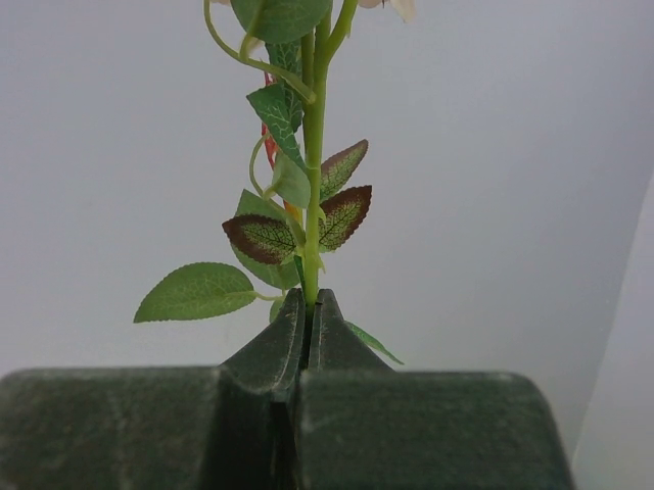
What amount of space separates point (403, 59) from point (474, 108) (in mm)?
100

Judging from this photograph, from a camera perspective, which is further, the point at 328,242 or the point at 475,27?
the point at 475,27

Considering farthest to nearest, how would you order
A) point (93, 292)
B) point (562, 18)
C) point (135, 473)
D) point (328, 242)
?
point (93, 292)
point (562, 18)
point (328, 242)
point (135, 473)

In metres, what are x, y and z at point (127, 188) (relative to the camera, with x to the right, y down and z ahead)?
(-0.230, -0.067, 0.453)

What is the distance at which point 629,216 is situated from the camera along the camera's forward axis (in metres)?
0.511

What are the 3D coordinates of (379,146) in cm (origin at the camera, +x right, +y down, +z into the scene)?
(5.7, -11.6, 46.2)

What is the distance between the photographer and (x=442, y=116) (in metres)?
0.457

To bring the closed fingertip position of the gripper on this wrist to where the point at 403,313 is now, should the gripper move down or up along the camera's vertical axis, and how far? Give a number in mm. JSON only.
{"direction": "down", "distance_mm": 69}

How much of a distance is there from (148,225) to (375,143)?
0.920ft

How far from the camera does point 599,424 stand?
0.575 metres

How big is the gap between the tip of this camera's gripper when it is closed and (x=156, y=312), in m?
0.064

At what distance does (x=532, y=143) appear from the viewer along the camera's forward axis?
0.474m

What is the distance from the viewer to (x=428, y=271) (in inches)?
20.26

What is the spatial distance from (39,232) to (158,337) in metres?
0.185

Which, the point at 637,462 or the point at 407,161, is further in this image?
the point at 637,462

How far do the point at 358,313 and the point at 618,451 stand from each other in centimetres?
40.7

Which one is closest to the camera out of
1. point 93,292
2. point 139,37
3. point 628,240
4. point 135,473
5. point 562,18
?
point 135,473

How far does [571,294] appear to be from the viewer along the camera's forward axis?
540 millimetres

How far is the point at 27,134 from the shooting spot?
424 millimetres

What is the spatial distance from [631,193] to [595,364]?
252 mm

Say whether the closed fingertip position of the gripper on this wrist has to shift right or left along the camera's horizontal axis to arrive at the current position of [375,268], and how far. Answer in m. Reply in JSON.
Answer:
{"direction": "right", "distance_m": 0.064}

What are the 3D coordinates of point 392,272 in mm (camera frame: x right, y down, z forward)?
(80, 32, 511)

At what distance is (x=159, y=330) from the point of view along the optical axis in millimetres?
510

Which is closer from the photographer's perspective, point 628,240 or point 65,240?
point 65,240

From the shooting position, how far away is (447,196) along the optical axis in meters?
0.486

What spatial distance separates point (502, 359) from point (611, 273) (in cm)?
18.7

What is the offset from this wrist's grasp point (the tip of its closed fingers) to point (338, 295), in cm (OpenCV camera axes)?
(1.7, 4.2, 36.6)
